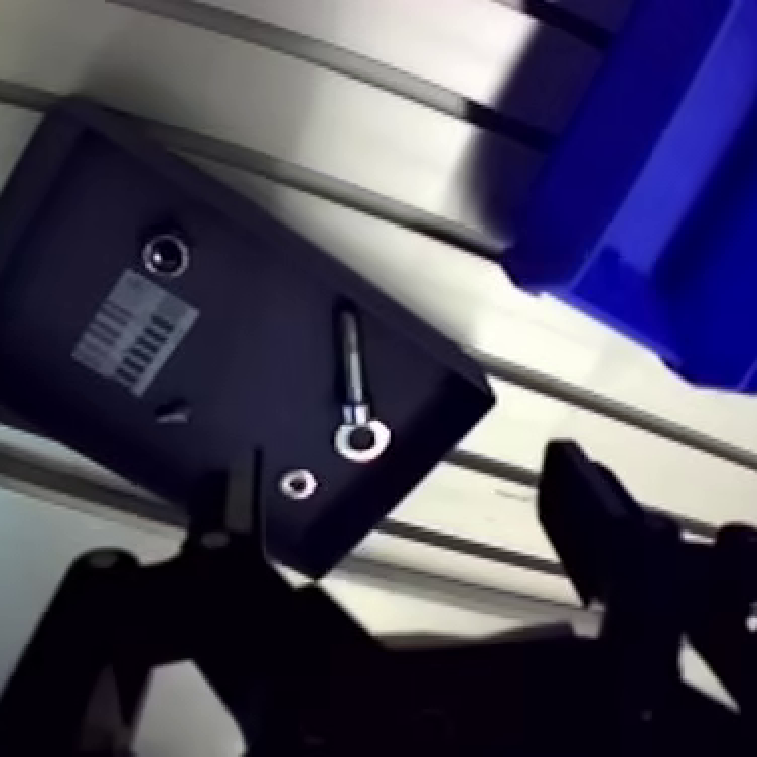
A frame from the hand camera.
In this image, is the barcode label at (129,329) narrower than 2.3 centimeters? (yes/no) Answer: no
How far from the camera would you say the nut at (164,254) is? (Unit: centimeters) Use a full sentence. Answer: The camera is separated from the nut at (164,254) by 30.1 centimeters.
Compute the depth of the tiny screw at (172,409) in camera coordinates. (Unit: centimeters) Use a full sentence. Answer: From the viewpoint of this photo, the tiny screw at (172,409) is 33.8 centimeters away.
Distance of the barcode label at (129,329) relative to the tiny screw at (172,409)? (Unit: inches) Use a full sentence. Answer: As the crow flies, the tiny screw at (172,409) to the barcode label at (129,329) is 1.6 inches.
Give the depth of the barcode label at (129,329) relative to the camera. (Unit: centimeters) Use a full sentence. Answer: In camera coordinates, the barcode label at (129,329) has a depth of 32.3 centimeters.
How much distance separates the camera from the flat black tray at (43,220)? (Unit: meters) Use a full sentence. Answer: The distance from the camera to the flat black tray at (43,220) is 0.299 meters.
